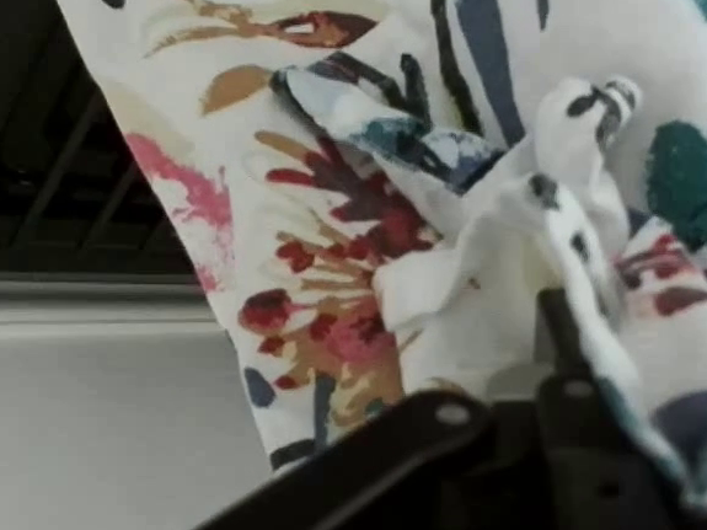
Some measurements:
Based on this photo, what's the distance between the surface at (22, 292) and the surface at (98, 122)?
204 millimetres

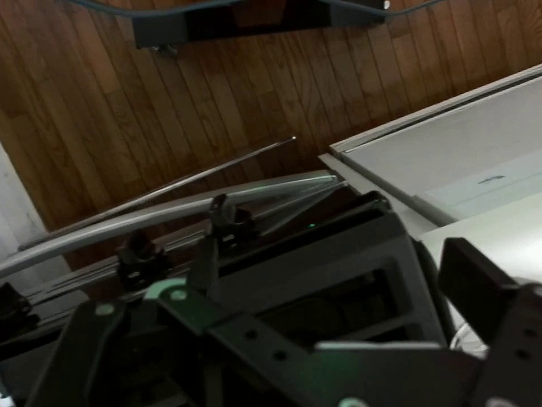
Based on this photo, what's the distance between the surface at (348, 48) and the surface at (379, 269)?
1004 millimetres

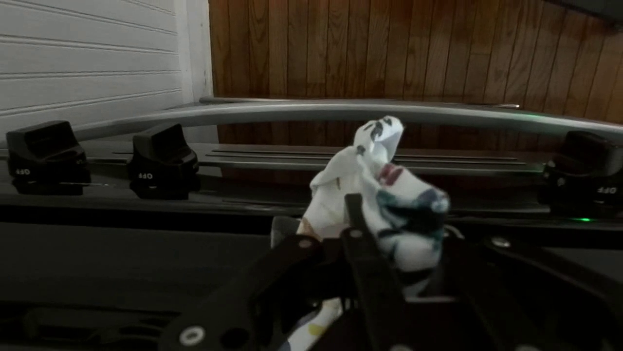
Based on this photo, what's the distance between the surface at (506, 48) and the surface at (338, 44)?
469 millimetres

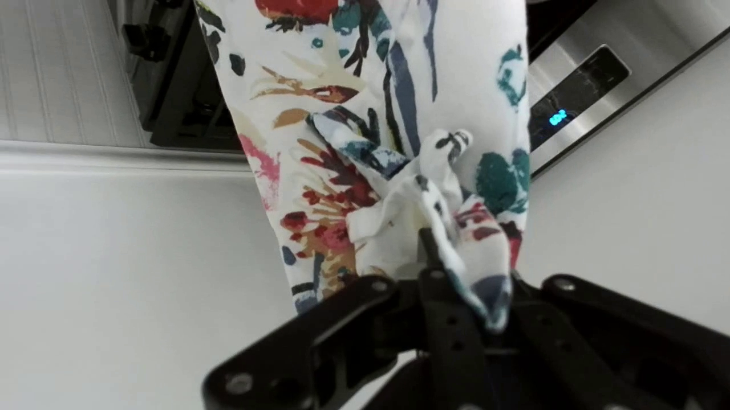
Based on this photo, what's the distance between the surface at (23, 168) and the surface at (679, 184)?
1021 millimetres

